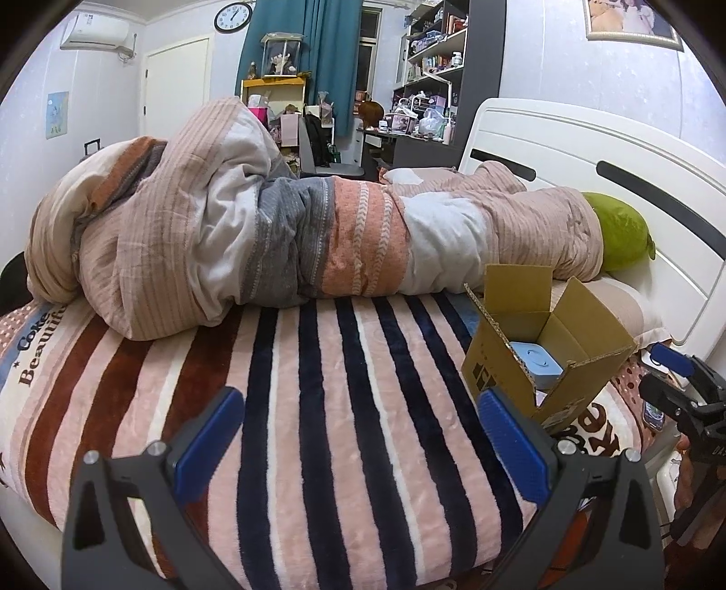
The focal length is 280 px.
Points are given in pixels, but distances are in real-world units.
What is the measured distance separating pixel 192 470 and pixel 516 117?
4.886 feet

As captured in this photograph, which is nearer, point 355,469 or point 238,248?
point 355,469

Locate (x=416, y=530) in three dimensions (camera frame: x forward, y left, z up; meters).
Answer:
(0.219, -0.057, -0.234)

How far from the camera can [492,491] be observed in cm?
25.4

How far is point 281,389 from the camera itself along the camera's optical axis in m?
0.356

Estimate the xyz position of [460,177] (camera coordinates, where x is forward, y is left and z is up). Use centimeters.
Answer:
(75.0, -30.1, 39.4)

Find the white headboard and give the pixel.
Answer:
(612, 181)

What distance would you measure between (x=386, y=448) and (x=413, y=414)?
6.4 cm

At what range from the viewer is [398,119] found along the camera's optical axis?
1387 millimetres

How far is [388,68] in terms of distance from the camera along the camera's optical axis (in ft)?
7.036

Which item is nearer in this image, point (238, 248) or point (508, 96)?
point (238, 248)

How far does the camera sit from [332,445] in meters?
0.300

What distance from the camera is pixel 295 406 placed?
0.337 metres

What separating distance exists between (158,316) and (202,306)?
7.4 cm

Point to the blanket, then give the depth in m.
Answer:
(317, 408), 0.340 m

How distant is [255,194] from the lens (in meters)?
0.366

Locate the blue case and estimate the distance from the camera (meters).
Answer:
[536,360], 0.347 meters

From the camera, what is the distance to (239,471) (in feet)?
0.823

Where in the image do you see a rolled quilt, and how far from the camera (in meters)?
[282,226], 0.381 meters

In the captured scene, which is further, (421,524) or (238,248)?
(238,248)
